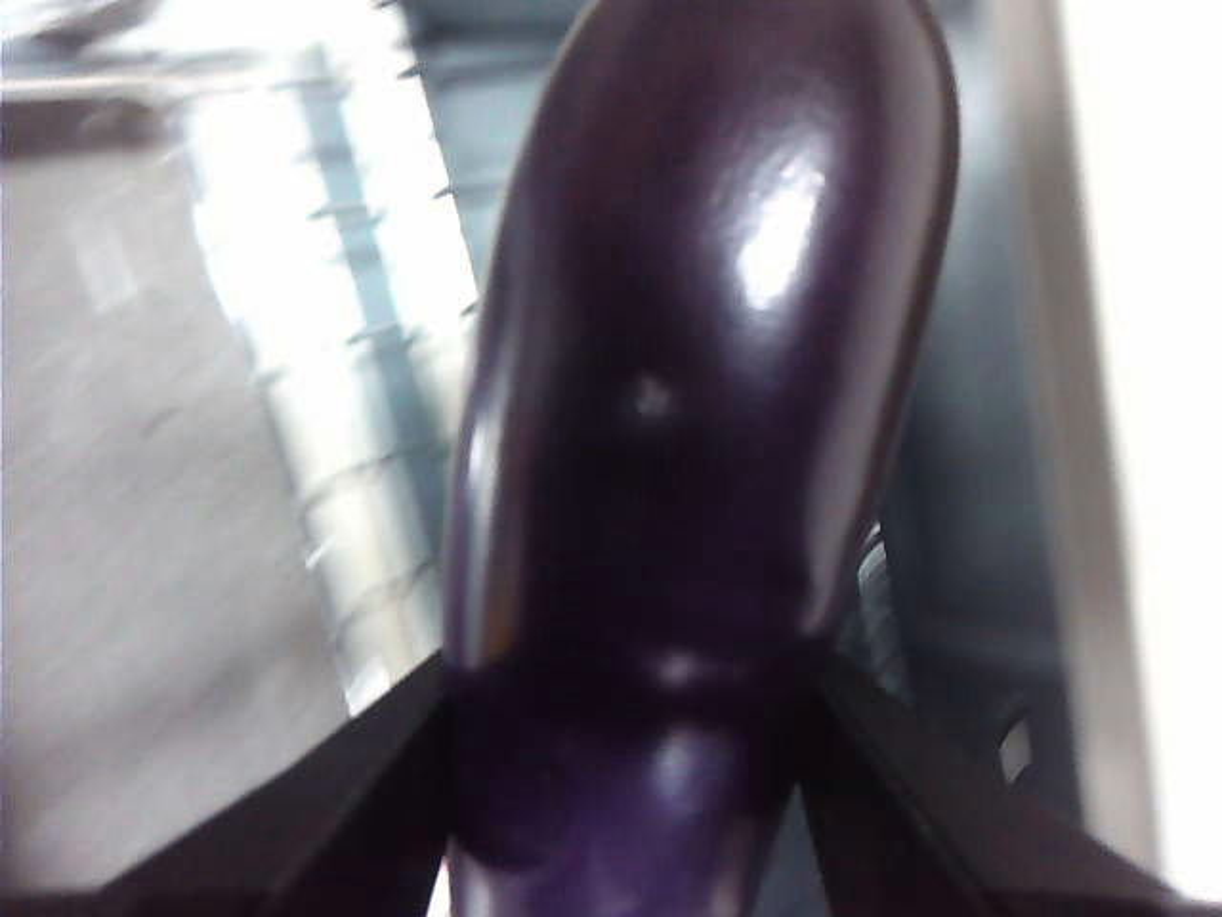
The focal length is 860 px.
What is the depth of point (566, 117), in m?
0.080
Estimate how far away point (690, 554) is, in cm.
8.2
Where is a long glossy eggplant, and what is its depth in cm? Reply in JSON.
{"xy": [718, 249], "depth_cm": 7.5}
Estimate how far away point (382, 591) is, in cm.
24.7
